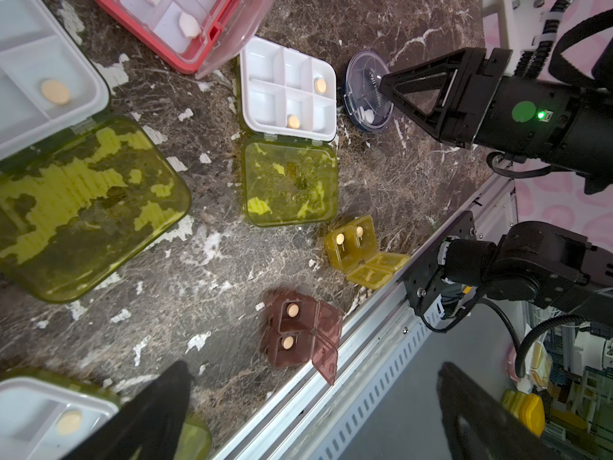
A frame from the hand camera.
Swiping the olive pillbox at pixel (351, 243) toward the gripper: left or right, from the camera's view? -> left
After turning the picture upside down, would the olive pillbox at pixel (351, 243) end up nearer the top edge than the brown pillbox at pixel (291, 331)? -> no
